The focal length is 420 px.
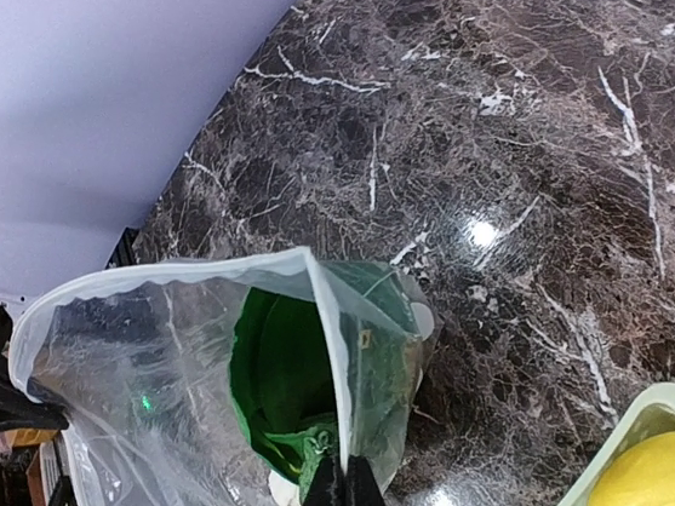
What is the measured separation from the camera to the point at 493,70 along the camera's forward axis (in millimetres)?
320

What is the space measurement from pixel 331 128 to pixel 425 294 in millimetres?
209

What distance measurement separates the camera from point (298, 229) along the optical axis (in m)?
0.41

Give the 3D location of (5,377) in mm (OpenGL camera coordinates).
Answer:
(-130, -47, -121)

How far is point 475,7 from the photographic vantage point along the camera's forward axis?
1.139ft

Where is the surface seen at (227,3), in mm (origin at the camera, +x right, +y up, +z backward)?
(-164, 371, -526)

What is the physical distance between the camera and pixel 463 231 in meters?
0.30

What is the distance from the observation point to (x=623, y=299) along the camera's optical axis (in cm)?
22.2

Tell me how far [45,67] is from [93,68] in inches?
2.92

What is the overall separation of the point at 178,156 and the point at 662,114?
25.70 inches

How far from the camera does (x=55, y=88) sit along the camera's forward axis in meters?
0.47

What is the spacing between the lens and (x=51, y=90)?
18.53 inches

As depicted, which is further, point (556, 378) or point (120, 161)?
point (120, 161)

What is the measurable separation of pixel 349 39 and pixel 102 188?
0.46 metres

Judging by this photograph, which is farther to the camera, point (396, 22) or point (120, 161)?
point (120, 161)

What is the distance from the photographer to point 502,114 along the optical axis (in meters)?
0.31

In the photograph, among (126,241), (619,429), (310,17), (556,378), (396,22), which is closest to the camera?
(619,429)
